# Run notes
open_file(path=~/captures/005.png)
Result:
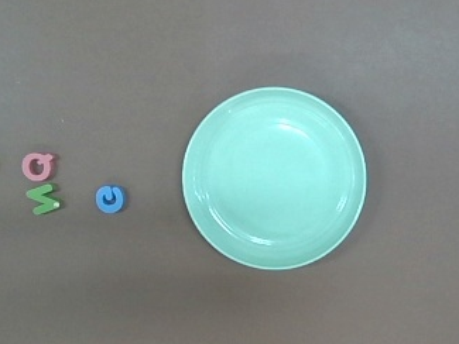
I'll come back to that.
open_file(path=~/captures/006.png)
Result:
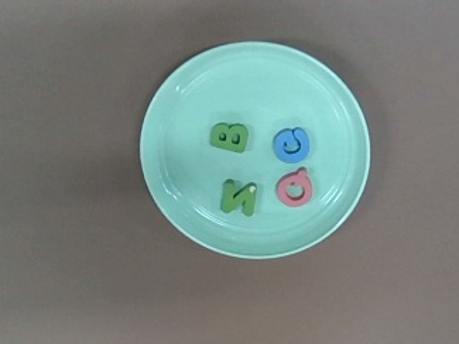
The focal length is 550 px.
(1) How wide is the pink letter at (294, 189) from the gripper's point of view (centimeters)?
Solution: The pink letter at (294, 189): about 3.3 cm.
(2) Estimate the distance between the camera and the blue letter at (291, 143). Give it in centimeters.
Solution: I'd estimate 48.5 cm.
